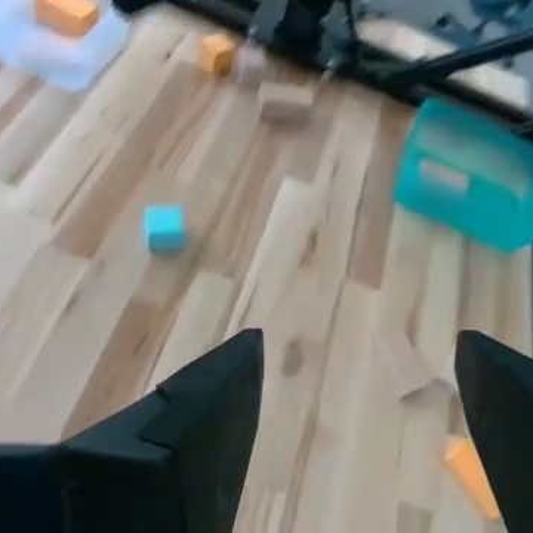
1. Sweeping your gaze down the frame from its upper edge, which would you notice first, the orange block at column 461, row 458 or the teal block at column 165, row 231?
the teal block
2. To slide the orange block at column 461, row 458 away from the centre of the photo, which side of it should I push, left or right?
left
3. If you tore the picture into two strips with a vertical tear separating the teal block at column 165, row 231 from the orange block at column 461, row 458, which strip would the orange block at column 461, row 458 be on, the right or left strip?
right
